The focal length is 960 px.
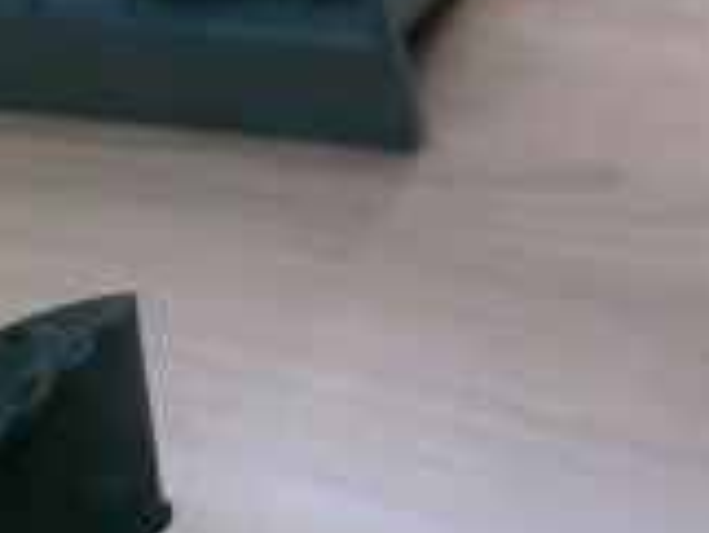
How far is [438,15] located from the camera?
0.28 m

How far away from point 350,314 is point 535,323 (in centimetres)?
4.4

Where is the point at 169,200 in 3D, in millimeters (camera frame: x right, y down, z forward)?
(-47, -18, 267)

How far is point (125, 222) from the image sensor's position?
10.51 inches

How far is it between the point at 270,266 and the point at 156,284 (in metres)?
0.03

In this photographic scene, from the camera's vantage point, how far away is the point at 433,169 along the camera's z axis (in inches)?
9.79

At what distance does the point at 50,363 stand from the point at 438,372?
141 mm

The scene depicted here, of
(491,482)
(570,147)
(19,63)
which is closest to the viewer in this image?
(491,482)

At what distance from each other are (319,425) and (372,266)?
0.140 feet

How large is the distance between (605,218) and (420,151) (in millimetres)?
55

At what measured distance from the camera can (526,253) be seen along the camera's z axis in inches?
8.91

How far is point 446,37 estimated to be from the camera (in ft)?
0.91

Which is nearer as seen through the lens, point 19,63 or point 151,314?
point 151,314

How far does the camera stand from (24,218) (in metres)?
0.28

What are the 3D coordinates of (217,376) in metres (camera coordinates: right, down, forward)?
(-0.030, 0.025, 0.230)

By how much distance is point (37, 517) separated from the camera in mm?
78

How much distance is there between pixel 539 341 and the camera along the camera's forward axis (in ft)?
0.69

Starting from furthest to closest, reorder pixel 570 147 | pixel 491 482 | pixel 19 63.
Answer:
pixel 19 63 → pixel 570 147 → pixel 491 482

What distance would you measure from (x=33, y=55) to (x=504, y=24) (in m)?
0.13

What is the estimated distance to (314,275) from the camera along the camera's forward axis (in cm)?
24.0

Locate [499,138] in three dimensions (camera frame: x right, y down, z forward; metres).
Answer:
(0.039, -0.034, 0.249)

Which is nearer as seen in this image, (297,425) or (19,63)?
(297,425)
